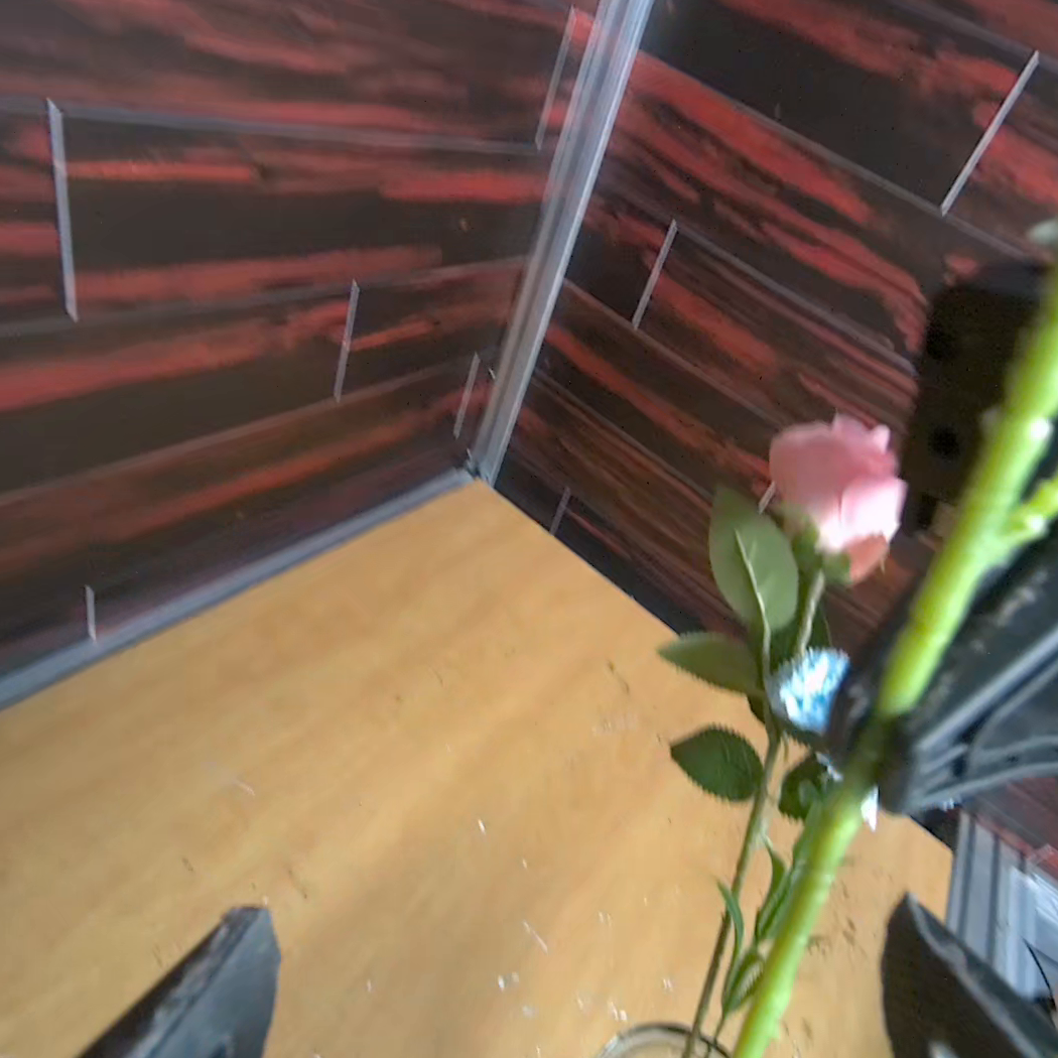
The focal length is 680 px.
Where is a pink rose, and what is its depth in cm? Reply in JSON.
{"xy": [839, 504], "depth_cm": 26.2}
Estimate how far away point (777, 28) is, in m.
0.615
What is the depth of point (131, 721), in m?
0.520
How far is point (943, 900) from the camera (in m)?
0.683
